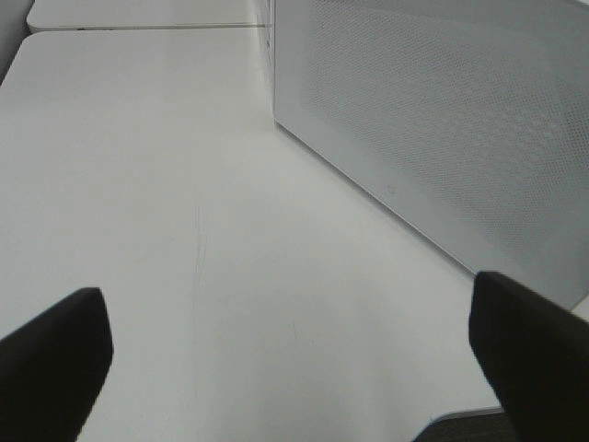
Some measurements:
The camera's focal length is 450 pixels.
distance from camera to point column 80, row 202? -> I'd estimate 45.0 cm.
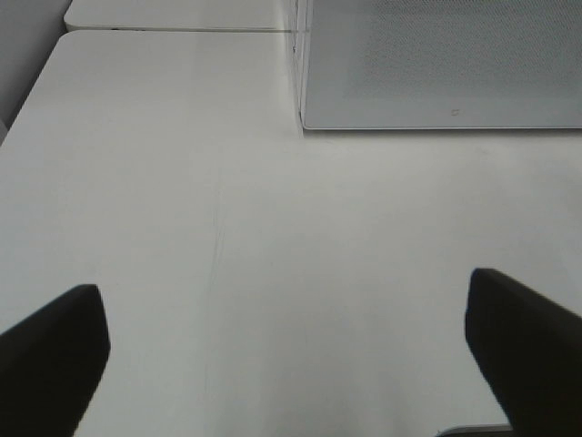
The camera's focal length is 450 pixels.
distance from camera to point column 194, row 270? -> I'd estimate 40.9 cm.
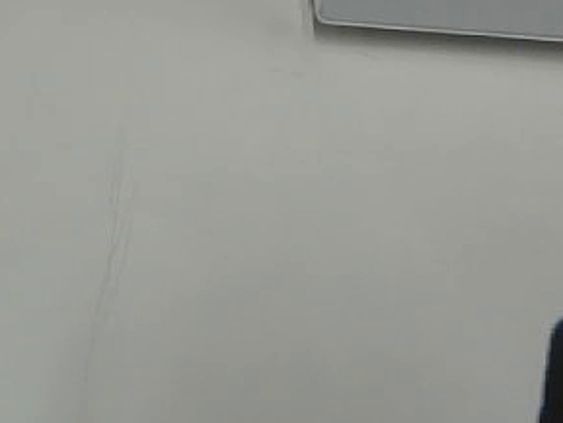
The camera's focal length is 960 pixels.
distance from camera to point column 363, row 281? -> I'd estimate 43.5 cm.
